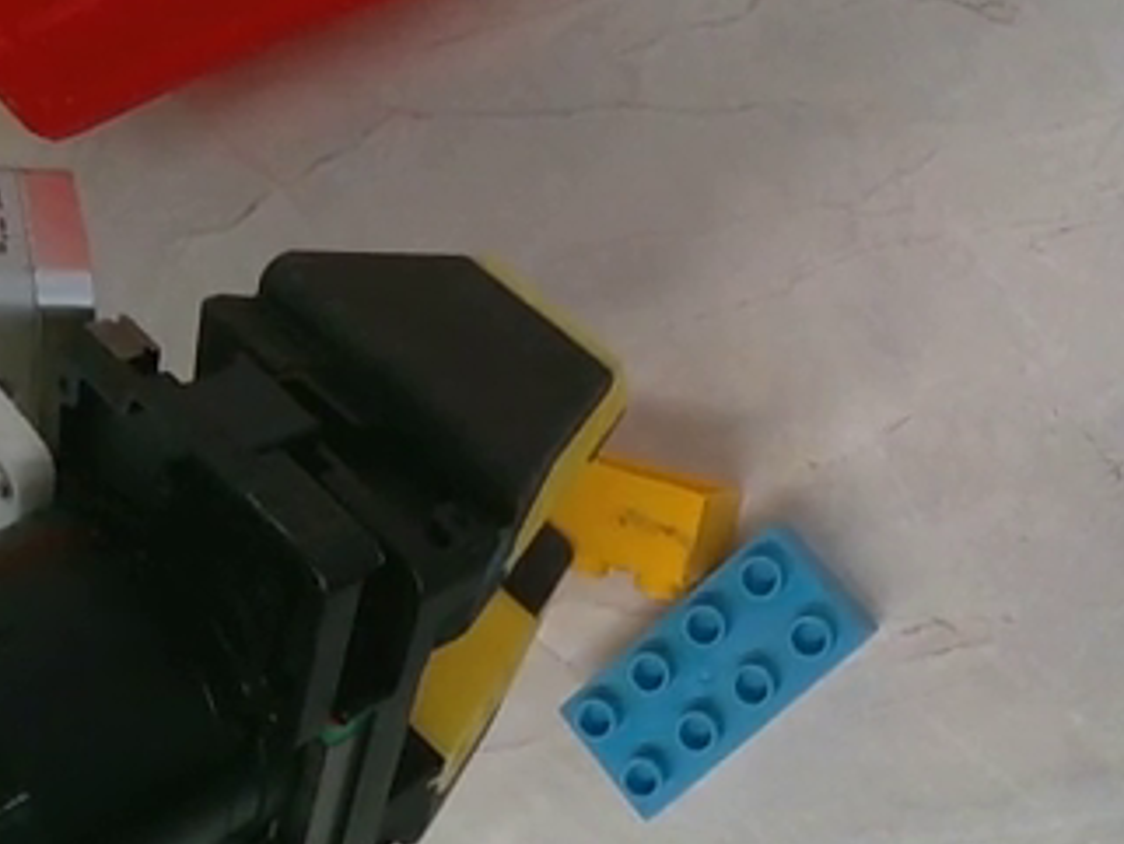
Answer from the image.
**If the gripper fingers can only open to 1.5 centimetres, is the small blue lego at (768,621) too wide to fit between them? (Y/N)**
Y

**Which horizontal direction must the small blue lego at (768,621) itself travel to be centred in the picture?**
left

